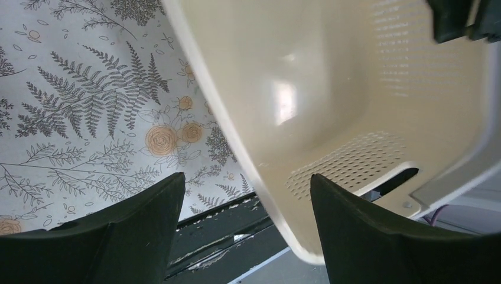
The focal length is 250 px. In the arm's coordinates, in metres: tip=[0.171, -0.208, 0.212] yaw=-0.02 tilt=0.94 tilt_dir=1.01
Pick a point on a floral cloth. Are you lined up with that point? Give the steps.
Floral cloth: pixel (109, 125)
Going straight down, the gripper lands at: (156, 144)
Offset right in the picture ~ -0.052 m
Offset up in the picture ~ 0.025 m
Picture right, in the arm's axes = (cos(yaw), sin(yaw)) = (cos(-0.02), sin(-0.02)) = (1.000, -0.020)
Picture up, in the arm's axes = (-sin(yaw), cos(yaw)) = (0.020, 1.000)
Move = offset right * picture right + offset up * picture up = -0.052 * (1.000, -0.020) + 0.025 * (0.020, 1.000) = (-0.051, 0.026) m
New position = tip + move = (0.171, -0.208) + (-0.051, 0.026) = (0.120, -0.182) m
Distance to move = sqrt((-0.051)**2 + 0.026**2) = 0.057 m
Lined up (within 0.02 m)? 0.057 >= 0.02, so no
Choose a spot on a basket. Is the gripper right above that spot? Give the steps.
Basket: pixel (350, 102)
Going straight down, the gripper lands at: (156, 144)
Offset right in the picture ~ 0.269 m
Offset up in the picture ~ 0.057 m
Picture right, in the arm's axes = (cos(yaw), sin(yaw)) = (cos(-0.02), sin(-0.02)) = (1.000, -0.020)
Picture up, in the arm's axes = (-sin(yaw), cos(yaw)) = (0.020, 1.000)
Move = offset right * picture right + offset up * picture up = 0.269 * (1.000, -0.020) + 0.057 * (0.020, 1.000) = (0.270, 0.052) m
New position = tip + move = (0.171, -0.208) + (0.270, 0.052) = (0.441, -0.156) m
Distance to move = sqrt(0.270**2 + 0.052**2) = 0.275 m
Lined up (within 0.02 m)? 0.275 >= 0.02, so no
